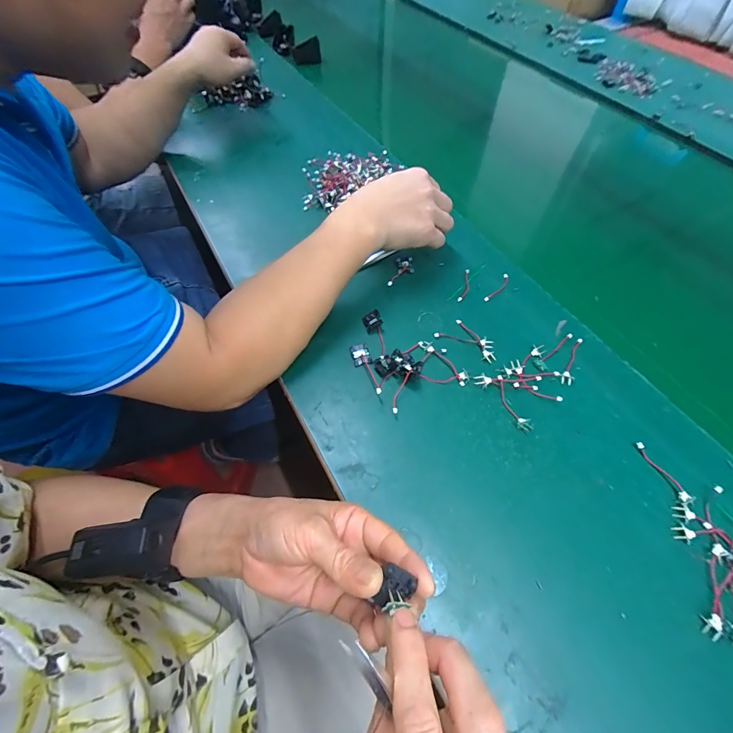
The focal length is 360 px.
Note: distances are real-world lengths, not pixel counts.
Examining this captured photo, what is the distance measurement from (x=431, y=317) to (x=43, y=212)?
362 millimetres

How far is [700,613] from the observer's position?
0.283 meters

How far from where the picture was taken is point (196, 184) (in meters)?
0.604

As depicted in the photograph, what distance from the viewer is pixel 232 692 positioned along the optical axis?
0.305m

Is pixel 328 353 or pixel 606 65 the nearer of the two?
pixel 328 353

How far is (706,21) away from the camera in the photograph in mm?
1256

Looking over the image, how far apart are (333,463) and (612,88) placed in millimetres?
1076

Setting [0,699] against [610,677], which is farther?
[610,677]

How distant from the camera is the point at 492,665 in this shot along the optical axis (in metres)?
0.270

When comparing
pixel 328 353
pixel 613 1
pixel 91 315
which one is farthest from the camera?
pixel 613 1

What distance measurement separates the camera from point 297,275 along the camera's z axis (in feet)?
1.179

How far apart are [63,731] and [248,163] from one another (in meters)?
0.708

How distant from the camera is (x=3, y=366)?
0.255m

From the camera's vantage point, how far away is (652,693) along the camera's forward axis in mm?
262

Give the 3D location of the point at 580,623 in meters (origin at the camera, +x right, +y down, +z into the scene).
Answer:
(0.169, 0.203, 0.284)

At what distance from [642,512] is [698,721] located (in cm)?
13.8

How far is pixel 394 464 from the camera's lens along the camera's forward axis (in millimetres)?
351

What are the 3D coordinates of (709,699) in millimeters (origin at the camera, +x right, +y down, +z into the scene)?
(247, 240, 259)

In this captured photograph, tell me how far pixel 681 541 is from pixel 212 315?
474mm

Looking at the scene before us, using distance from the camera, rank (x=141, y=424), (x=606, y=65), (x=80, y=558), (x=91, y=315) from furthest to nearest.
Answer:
(x=606, y=65)
(x=141, y=424)
(x=91, y=315)
(x=80, y=558)

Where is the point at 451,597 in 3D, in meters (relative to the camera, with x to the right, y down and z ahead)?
(0.069, 0.187, 0.291)

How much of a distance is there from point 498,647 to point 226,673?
22.9cm

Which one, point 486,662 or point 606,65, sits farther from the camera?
point 606,65
